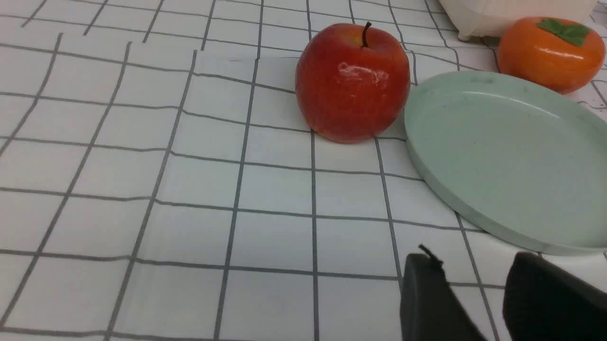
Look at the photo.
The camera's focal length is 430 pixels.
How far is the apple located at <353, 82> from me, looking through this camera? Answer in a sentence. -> The distance between the lens and the apple located at <353, 82> is 10.3in.
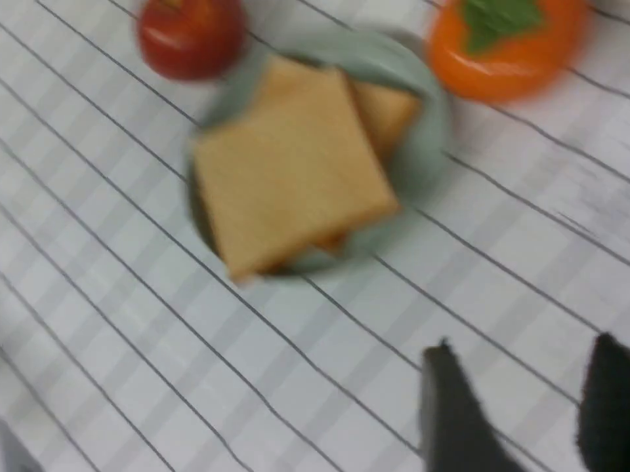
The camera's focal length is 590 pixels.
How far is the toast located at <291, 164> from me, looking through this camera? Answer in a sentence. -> The distance between the lens and the toast located at <291, 164> is 15.3in.
